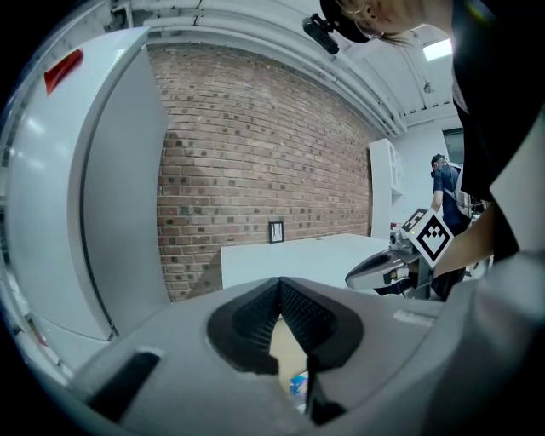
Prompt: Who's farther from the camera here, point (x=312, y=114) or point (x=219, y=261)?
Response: point (x=312, y=114)

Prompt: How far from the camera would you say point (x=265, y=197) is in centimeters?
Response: 88.1 cm

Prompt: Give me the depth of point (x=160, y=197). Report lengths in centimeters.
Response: 59.4 cm

